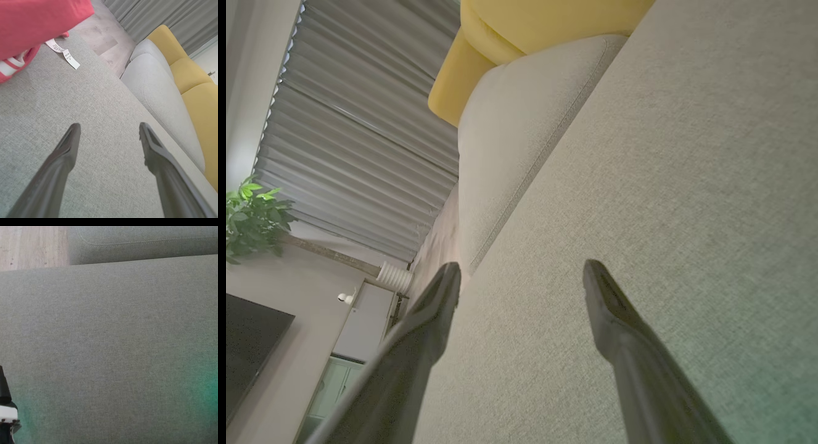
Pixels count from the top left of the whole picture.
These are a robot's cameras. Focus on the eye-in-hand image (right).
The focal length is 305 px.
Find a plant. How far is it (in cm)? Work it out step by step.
Location: (246, 220)
Edges: (233, 263), (264, 188)
Apparent size = √((264 - 233)² + (263 - 188)²) = 81 px
Actual size ≈ 77.1 cm
Distance = focal length × actual size / apparent size = 305 × 77.1 / 81 = 290.3 cm
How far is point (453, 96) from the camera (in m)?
2.58
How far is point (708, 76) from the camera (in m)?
0.19
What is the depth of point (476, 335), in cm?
31.9
